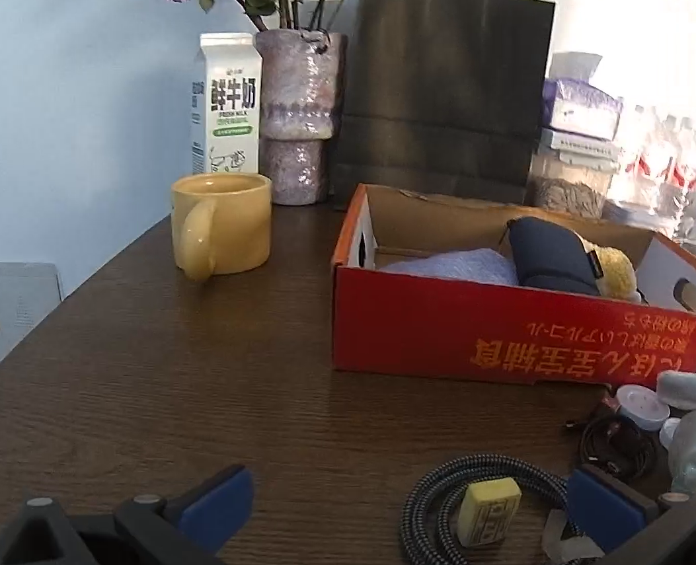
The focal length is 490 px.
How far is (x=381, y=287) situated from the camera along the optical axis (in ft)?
0.923

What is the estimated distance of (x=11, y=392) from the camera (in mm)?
268

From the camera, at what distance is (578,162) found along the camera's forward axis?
0.592m

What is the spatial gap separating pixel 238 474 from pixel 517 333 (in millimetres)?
214

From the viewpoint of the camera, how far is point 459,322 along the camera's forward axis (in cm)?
28.6

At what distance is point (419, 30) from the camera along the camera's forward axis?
581mm

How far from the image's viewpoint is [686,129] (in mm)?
648

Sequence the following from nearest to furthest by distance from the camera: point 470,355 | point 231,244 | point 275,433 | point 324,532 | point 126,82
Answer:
point 324,532, point 275,433, point 470,355, point 231,244, point 126,82

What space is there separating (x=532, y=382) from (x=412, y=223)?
9.40 inches

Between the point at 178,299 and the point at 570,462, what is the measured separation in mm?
322

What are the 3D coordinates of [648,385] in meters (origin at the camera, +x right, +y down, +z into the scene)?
(0.208, 0.068, 0.293)

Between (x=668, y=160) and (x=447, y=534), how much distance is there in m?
0.735

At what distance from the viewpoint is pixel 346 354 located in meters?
0.305

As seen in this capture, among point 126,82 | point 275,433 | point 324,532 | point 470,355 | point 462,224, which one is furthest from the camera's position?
point 126,82

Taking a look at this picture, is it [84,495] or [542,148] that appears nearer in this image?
[84,495]

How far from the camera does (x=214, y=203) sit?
1.344ft

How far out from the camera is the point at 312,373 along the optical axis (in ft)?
1.015

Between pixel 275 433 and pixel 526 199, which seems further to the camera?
pixel 526 199

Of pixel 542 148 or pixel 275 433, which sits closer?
pixel 275 433

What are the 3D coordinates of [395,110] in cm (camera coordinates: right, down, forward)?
(5.7, -22.7, 61.9)

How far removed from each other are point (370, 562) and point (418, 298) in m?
0.150

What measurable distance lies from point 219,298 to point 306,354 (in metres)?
0.113

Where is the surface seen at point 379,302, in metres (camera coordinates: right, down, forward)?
(0.018, 0.011, 0.286)
